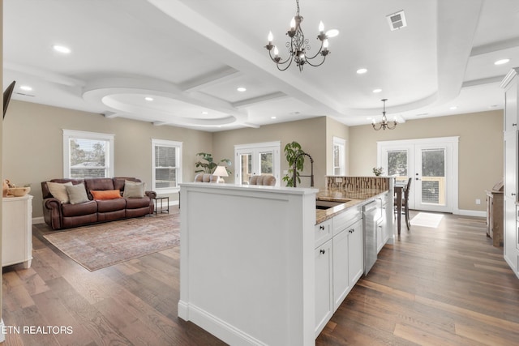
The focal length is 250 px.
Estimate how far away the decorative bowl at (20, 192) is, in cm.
291.2
